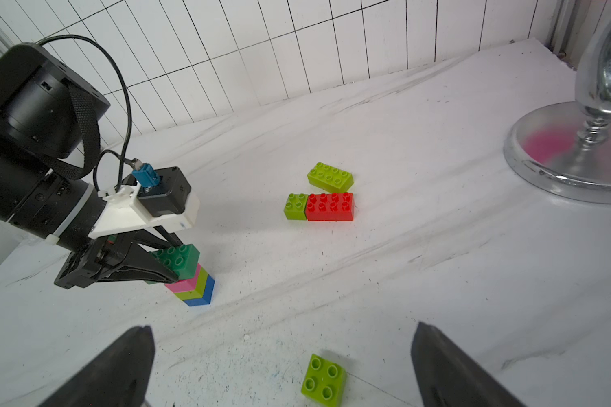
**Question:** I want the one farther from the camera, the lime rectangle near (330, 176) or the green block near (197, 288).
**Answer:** The lime rectangle

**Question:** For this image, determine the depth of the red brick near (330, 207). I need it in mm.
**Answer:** 371 mm

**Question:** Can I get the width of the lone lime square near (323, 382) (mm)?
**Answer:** 35 mm

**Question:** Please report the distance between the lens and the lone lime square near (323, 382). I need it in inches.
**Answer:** 9.6 in

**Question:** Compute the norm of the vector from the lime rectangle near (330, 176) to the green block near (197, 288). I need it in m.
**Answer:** 0.235 m

